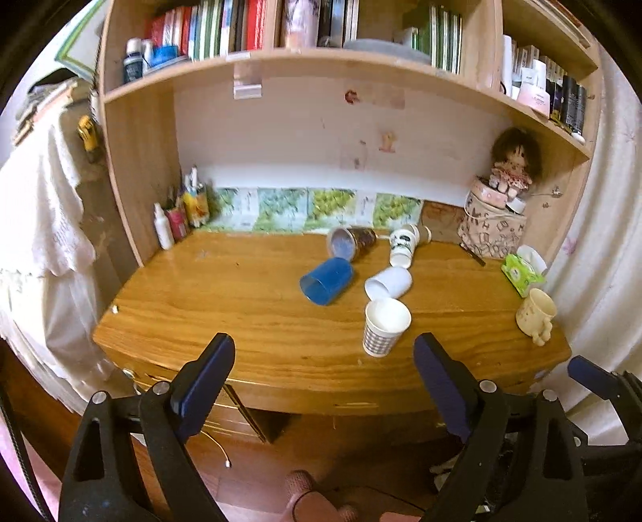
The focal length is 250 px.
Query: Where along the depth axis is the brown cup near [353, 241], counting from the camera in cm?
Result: 54.7
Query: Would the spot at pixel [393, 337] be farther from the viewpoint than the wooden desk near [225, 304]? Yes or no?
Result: No.
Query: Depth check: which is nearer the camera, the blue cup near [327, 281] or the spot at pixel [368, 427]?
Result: blue cup near [327, 281]
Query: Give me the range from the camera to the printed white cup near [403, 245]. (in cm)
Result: 57.2
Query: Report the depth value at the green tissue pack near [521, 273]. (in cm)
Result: 51.6
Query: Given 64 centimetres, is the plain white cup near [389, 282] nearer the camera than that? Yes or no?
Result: Yes.
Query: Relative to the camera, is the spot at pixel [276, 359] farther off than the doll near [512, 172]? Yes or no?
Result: No.
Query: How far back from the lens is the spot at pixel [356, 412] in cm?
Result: 42.5
